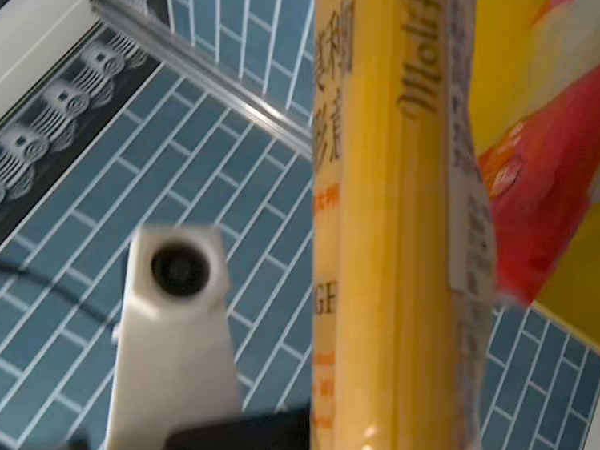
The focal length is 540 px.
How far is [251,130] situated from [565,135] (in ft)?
2.290

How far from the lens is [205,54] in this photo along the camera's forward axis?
2.770 ft

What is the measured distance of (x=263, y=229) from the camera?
0.819 meters

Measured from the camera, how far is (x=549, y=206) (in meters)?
0.179

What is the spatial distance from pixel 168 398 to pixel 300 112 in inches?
26.46

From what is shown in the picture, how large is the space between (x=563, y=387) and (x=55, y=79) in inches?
34.51

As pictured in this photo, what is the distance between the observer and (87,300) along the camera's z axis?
2.470ft

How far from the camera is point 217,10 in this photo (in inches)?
28.96

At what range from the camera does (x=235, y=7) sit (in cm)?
70.8

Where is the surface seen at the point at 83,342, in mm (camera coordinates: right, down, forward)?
(-263, 140, 739)

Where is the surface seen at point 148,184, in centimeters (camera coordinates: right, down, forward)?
(-20.3, -5.2, 81.0)

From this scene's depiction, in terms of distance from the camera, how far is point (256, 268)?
80.0cm

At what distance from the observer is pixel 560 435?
0.795 meters

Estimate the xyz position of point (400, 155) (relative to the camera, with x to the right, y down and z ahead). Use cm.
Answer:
(1.3, -0.8, 6.5)

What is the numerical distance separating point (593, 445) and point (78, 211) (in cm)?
77.3

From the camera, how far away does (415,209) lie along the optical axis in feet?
0.210

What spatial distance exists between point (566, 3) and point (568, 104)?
12.3 centimetres
